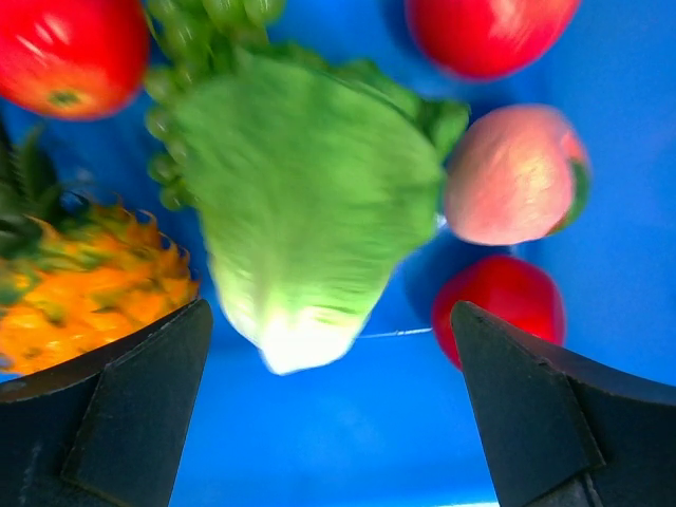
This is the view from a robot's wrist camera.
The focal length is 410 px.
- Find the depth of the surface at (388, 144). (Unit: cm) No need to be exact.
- ~16 cm
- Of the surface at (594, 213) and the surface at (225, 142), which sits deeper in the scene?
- the surface at (594, 213)
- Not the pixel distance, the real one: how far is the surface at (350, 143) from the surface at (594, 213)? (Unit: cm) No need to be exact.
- ~15 cm
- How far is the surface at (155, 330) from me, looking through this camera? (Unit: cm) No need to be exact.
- ~11 cm
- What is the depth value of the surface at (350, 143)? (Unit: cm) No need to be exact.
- ~16 cm
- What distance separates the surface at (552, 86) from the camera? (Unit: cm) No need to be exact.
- ~24 cm
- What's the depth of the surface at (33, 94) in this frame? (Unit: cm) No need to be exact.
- ~18 cm
